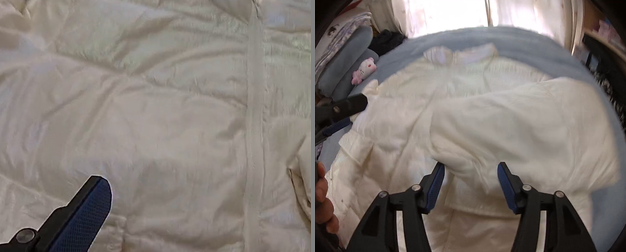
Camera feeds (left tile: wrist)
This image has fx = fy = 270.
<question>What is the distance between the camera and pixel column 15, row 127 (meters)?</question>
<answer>0.198 m</answer>
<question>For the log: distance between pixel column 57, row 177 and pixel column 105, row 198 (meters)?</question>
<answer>0.087 m</answer>
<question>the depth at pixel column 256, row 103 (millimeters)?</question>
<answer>242 mm</answer>
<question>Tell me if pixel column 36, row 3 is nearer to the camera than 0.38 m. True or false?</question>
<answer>true</answer>
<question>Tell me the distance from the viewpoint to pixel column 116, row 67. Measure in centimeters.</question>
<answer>24.7 cm</answer>
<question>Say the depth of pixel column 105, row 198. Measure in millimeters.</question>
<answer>113 mm</answer>
